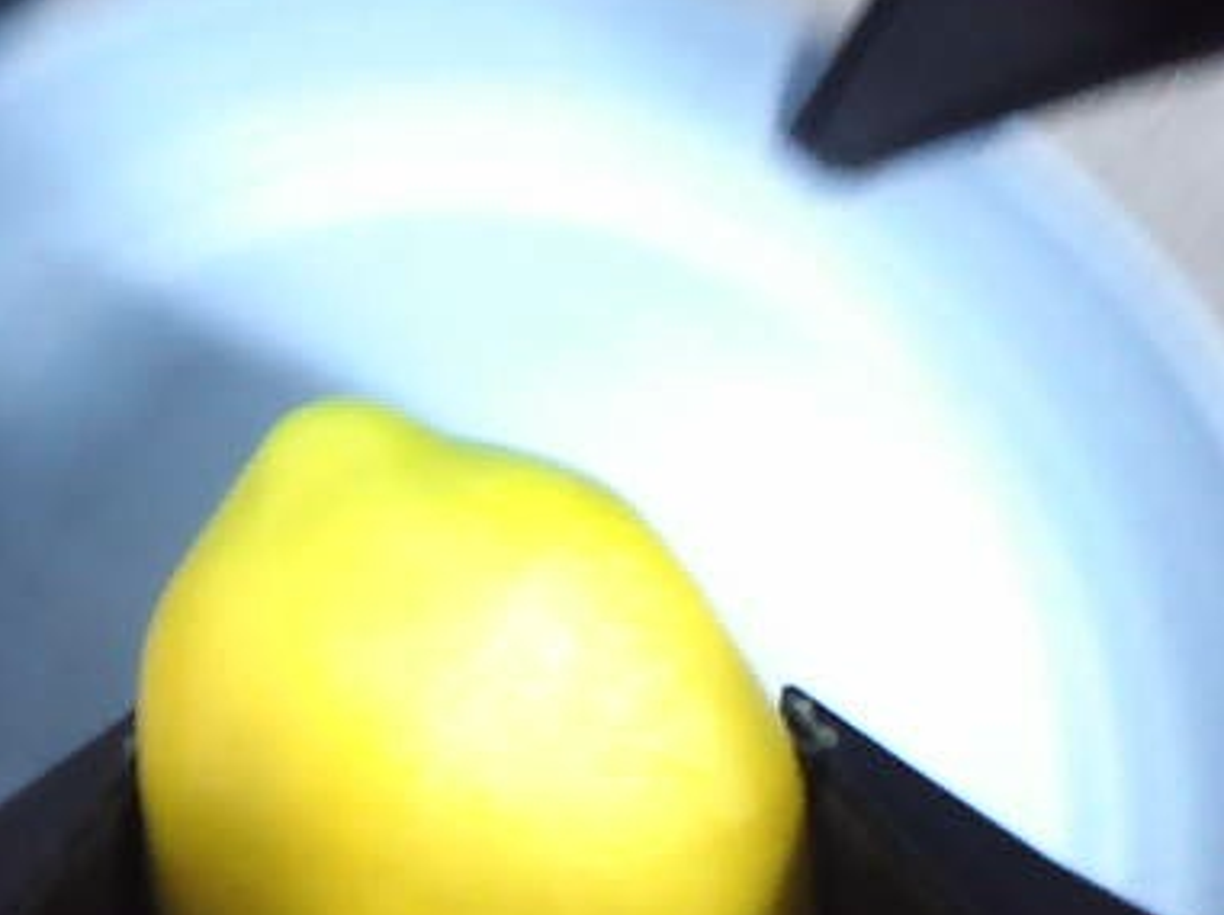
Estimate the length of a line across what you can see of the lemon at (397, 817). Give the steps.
Actual size: about 5.0 cm
Endpoints: (148, 837), (801, 786)
Size in pixels = sqrt((801 - 148)^2 + (837 - 786)^2) = 655 px
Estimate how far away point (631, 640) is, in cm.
10.5
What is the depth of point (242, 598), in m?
0.109
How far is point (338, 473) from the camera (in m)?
0.115
